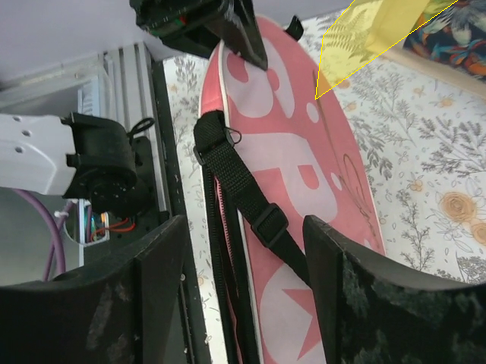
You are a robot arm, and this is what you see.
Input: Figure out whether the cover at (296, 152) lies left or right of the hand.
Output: right
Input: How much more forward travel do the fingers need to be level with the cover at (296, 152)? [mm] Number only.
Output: 81
